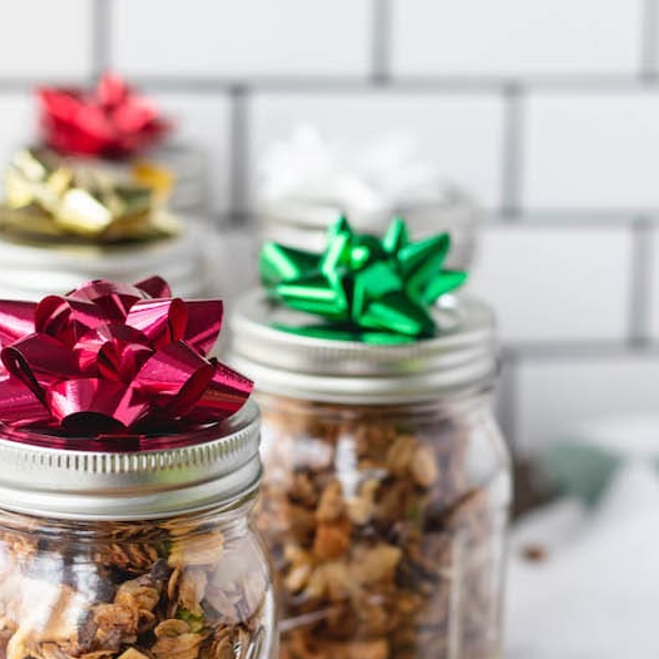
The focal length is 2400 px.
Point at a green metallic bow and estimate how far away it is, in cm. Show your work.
Pixel: (362, 281)
Endpoints: (262, 278), (462, 283)
Size in pixels = sqrt((462 - 262)^2 + (283 - 278)^2) = 200 px
Real size ≈ 5.4 cm
Distance = focal length * real size / size in pixels = 2400 * 5.4 / 200 = 64.8 cm
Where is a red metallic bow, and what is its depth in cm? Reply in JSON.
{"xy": [104, 362], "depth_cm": 55.5}
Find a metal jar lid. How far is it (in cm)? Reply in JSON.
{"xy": [107, 474], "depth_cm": 54.6}
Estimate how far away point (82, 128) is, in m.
0.88
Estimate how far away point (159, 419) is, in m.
0.56
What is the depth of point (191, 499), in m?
0.56
